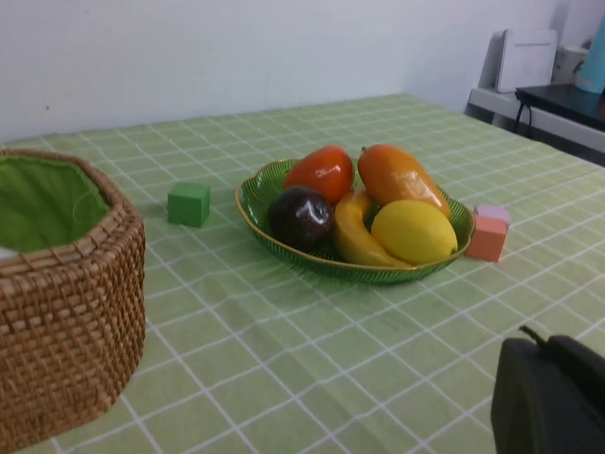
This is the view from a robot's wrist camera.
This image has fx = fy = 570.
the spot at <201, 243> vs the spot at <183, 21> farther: the spot at <183, 21>
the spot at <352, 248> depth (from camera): 0.536 metres
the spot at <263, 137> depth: 0.852 metres
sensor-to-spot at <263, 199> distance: 0.618 metres
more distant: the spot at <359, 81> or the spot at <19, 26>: the spot at <359, 81>
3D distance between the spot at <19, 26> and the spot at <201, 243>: 0.353 metres
